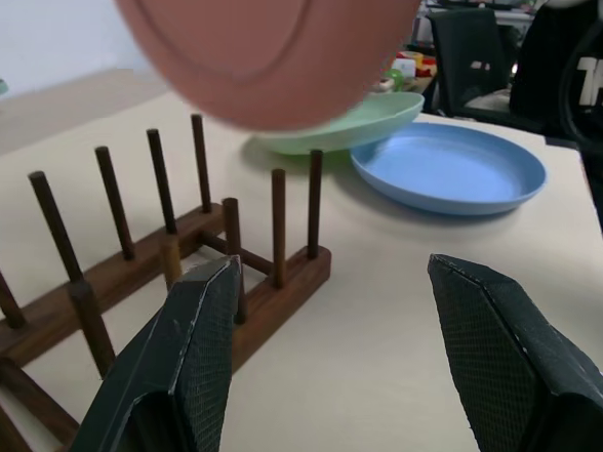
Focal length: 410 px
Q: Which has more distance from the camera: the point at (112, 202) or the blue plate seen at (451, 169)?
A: the blue plate seen at (451, 169)
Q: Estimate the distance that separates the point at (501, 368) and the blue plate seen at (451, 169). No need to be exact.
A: approximately 400 mm
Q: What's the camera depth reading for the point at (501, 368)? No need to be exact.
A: approximately 69 mm
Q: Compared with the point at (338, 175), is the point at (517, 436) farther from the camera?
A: no
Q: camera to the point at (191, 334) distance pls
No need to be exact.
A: approximately 67 mm
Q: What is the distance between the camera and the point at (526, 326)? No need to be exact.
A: approximately 67 mm
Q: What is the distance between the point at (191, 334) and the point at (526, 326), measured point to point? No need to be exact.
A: approximately 56 mm
